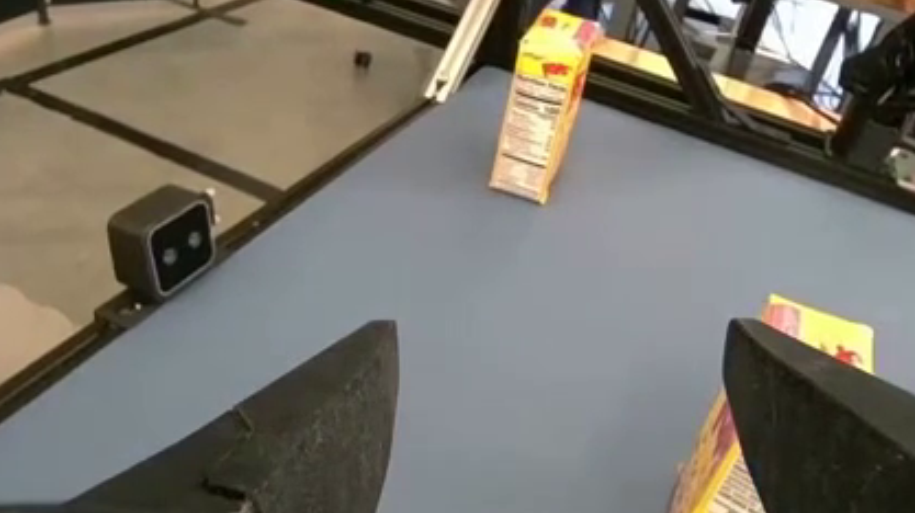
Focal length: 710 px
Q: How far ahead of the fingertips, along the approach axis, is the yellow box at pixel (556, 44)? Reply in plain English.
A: Around 393 mm to go.
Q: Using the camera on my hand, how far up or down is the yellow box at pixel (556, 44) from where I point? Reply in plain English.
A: It's 7 mm up.
